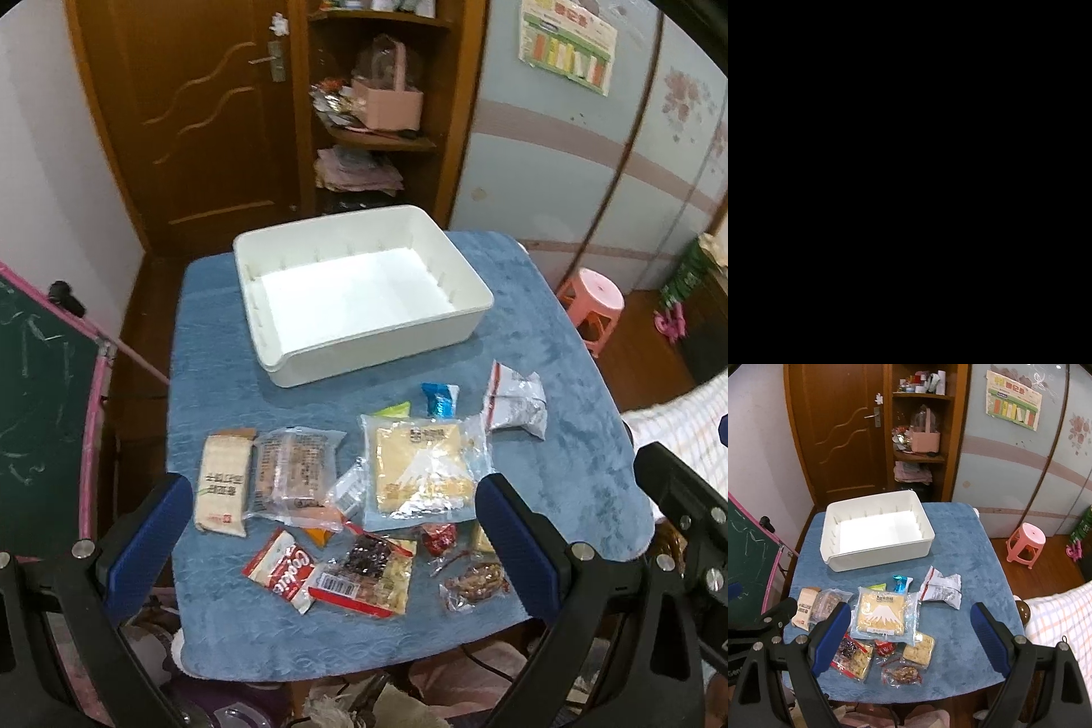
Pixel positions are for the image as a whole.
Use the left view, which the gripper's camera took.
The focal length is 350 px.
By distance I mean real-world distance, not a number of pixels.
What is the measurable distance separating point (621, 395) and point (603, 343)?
270 mm

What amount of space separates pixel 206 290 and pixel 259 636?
20.80 inches

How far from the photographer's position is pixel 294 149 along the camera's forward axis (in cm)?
134.5

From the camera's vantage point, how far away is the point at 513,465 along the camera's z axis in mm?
416

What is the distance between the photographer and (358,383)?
1.532 feet

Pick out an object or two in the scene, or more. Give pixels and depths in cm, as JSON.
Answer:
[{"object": "pink stool", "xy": [594, 306], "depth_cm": 126.3}, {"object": "small blue candy", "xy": [439, 399], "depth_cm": 44.8}, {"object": "beige bar", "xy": [221, 481], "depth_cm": 36.3}, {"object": "wooden door", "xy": [199, 112], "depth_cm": 104.2}, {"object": "silver pouch", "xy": [515, 404], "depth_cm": 46.2}, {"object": "empty white bin", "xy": [468, 322], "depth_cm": 47.8}]

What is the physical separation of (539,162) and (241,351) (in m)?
1.19

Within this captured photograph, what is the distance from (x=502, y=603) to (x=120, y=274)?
1.69 meters

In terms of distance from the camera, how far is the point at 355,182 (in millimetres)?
1180

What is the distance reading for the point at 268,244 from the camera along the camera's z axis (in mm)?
528

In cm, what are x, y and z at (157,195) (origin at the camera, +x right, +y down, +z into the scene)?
(-96.4, -82.9, 129.0)

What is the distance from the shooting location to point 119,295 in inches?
47.32

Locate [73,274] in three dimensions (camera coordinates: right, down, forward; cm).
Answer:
(-97.8, -32.7, 83.5)

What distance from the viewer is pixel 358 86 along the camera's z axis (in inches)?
35.35

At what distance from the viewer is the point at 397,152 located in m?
1.17

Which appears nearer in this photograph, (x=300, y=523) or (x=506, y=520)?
(x=506, y=520)

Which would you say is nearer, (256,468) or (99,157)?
(256,468)

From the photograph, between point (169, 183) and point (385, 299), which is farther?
point (169, 183)
